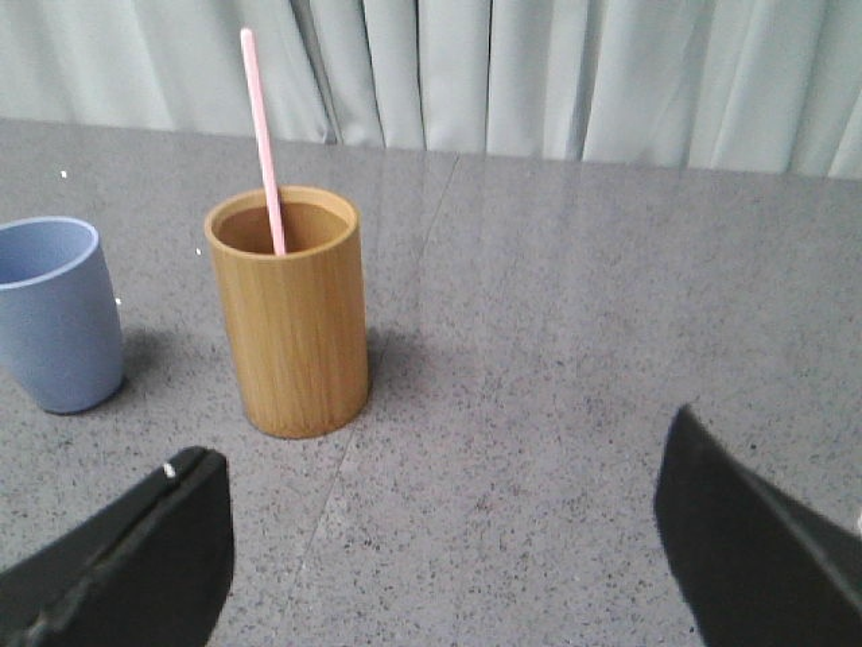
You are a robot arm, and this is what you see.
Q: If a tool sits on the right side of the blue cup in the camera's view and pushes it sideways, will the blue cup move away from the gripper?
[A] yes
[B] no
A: A
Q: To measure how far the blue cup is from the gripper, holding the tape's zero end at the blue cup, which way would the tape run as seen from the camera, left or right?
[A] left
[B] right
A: B
